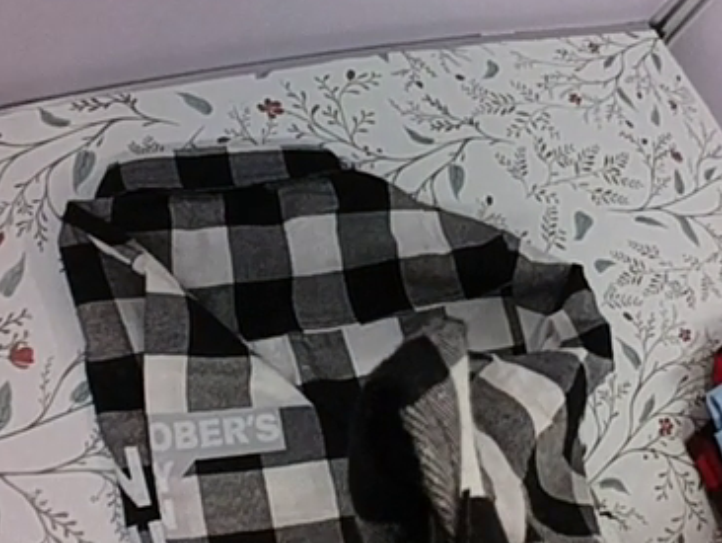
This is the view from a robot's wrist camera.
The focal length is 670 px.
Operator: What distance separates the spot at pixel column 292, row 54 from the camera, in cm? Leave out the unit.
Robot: 53.7
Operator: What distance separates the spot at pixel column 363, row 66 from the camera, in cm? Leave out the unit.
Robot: 54.3
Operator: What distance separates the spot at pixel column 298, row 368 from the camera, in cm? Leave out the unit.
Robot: 41.5
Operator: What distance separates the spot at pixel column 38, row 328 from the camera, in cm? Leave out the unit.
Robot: 38.2
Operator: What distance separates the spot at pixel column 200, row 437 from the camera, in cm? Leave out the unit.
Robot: 37.4
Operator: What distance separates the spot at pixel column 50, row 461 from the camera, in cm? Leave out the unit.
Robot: 35.5
